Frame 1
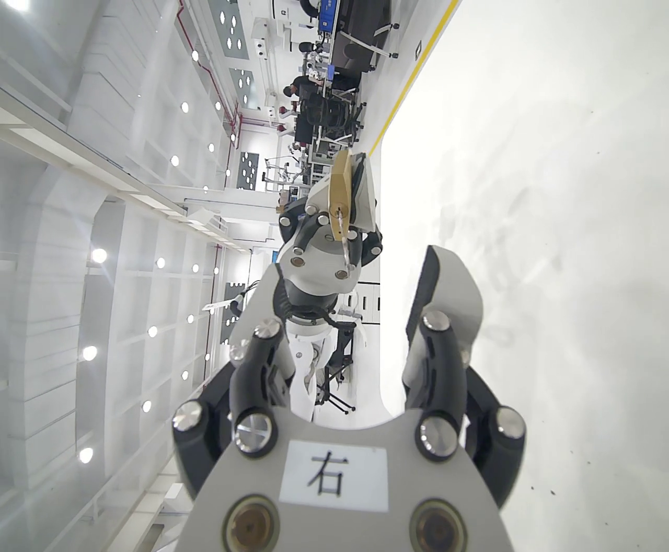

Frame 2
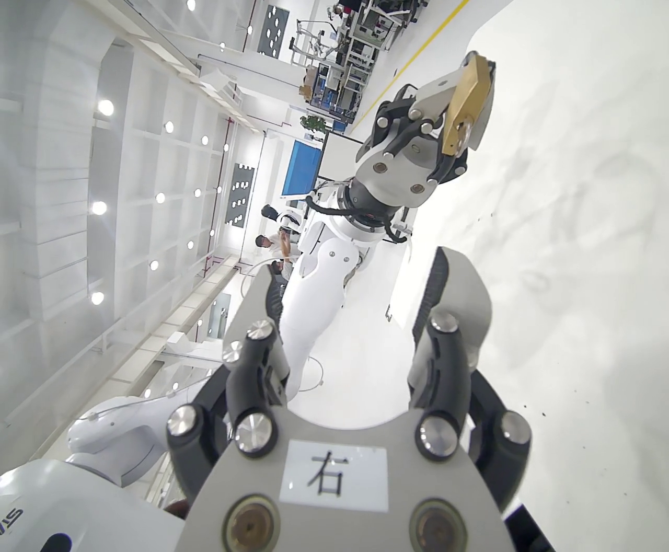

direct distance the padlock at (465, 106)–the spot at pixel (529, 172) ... 0.21 m.
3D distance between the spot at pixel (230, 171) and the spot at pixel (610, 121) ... 7.15 m.
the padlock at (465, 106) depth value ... 0.14 m.
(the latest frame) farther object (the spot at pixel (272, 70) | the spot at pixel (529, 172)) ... The spot at pixel (272, 70).
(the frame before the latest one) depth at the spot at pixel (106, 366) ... 3.90 m.
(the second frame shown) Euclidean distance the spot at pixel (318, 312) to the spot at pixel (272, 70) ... 5.80 m.
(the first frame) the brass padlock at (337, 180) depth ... 0.19 m.
